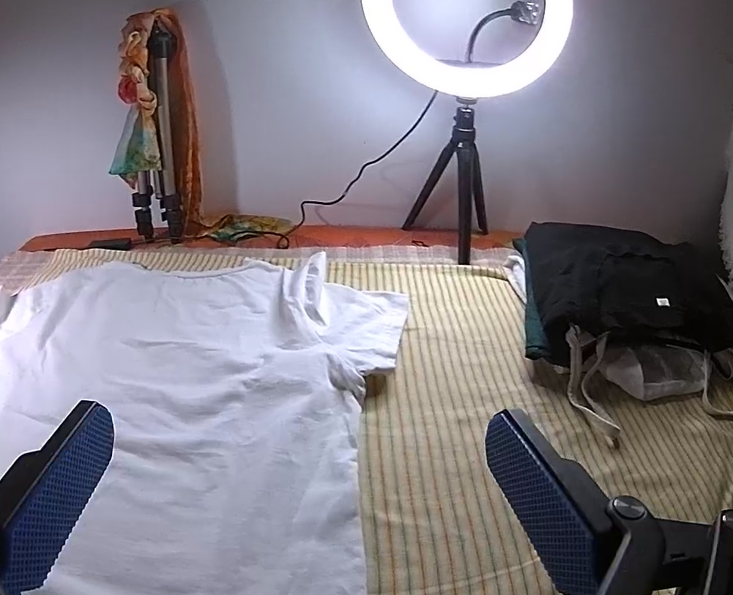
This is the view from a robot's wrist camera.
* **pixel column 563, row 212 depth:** 70.9cm
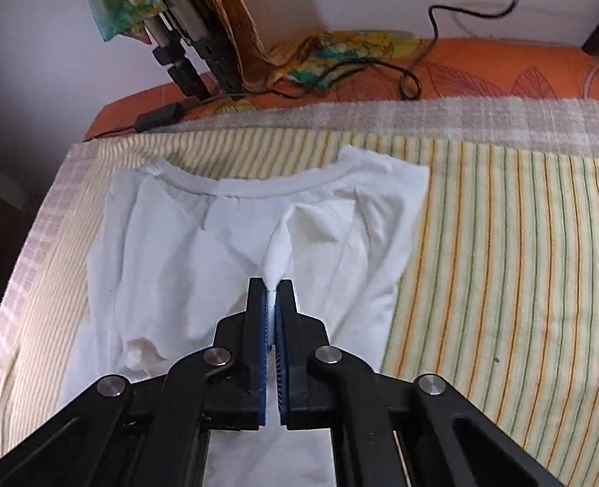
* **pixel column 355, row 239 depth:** 17.9cm
